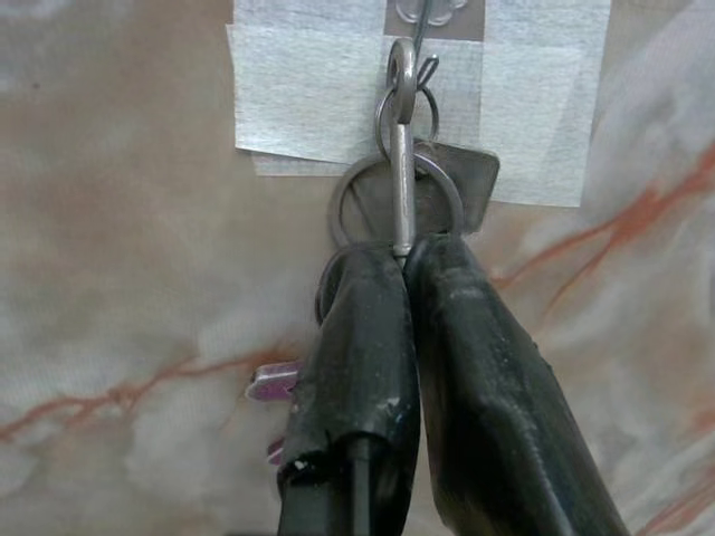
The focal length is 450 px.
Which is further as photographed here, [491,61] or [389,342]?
[491,61]

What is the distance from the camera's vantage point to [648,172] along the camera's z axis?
130mm

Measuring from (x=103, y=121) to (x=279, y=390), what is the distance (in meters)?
0.085

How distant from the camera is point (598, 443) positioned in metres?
0.183

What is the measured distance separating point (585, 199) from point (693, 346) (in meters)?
0.091

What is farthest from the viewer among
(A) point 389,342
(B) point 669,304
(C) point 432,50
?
(B) point 669,304

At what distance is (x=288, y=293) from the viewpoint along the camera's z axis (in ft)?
0.413

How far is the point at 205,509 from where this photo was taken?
0.153 metres

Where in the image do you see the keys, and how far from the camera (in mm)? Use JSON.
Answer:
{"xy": [399, 201], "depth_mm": 107}

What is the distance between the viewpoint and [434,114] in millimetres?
110

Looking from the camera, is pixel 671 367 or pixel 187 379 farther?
pixel 671 367

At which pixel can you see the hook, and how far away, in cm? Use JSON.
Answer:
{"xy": [421, 22], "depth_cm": 10.3}

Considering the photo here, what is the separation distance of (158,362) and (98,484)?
49 mm

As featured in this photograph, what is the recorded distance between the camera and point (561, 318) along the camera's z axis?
14.8 centimetres

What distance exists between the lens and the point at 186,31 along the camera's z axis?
0.312 ft

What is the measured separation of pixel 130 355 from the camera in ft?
0.404

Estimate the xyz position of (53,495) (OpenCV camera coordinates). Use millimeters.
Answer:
(-90, 71, 137)

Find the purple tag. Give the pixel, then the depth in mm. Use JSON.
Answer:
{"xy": [272, 383], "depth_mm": 133}

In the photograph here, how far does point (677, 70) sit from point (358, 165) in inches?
3.54

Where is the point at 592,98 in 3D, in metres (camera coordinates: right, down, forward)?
(0.064, -0.043, 0.116)
